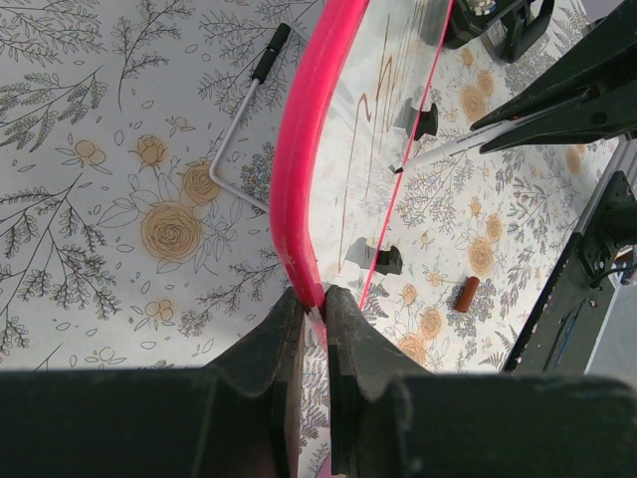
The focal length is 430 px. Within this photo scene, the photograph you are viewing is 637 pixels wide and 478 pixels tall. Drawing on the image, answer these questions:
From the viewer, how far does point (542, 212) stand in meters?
0.54

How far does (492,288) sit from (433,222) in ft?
0.37

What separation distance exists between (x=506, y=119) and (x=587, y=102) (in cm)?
5.1

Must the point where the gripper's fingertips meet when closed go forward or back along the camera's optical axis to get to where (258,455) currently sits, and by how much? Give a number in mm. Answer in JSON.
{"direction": "back", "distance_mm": 97}

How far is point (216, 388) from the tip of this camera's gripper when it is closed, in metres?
0.12

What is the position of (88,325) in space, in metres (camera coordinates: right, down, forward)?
(-0.137, 0.051, 0.254)

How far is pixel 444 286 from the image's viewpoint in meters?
0.43

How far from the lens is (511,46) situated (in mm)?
501

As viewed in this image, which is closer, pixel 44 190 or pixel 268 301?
pixel 44 190

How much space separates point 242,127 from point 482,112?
0.30 m

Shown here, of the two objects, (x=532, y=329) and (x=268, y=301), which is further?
(x=532, y=329)

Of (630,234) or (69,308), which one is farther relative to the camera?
(630,234)

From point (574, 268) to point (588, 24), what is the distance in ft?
1.22

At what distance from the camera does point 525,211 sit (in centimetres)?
51.7

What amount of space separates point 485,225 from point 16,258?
0.42 metres

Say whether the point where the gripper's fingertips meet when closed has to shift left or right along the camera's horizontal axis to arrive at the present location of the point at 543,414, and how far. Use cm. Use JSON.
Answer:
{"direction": "right", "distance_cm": 1.6}

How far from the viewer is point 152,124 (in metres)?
0.29

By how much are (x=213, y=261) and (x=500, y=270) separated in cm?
33.1

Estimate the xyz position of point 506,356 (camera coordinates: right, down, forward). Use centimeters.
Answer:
(20.9, 13.0, 46.8)

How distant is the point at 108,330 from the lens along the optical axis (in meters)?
0.26

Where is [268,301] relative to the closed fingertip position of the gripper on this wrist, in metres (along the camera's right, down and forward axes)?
(-0.038, 0.026, 0.169)

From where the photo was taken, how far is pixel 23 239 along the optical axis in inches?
9.51

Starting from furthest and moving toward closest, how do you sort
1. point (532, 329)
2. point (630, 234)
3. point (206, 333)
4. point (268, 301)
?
point (630, 234) > point (532, 329) > point (268, 301) > point (206, 333)

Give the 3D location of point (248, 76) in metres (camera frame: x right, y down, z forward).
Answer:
(-0.054, -0.124, 0.329)

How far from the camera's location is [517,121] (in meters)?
0.27

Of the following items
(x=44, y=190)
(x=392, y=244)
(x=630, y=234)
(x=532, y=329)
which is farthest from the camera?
(x=630, y=234)

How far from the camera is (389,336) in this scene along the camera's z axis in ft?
1.25
